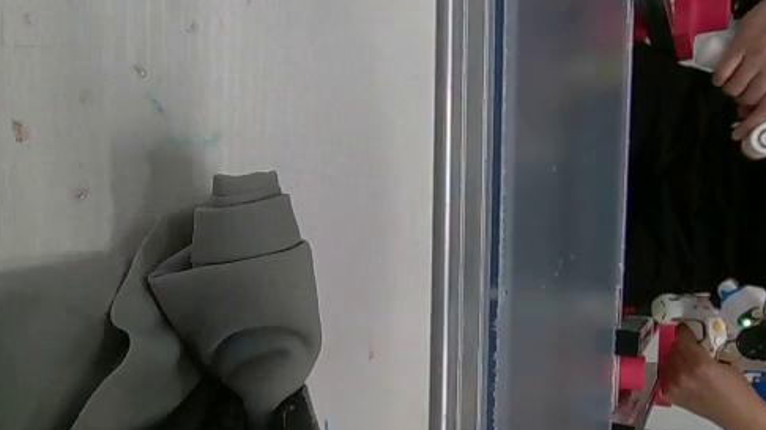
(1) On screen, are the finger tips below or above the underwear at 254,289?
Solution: below
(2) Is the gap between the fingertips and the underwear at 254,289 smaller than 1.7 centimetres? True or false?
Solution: false
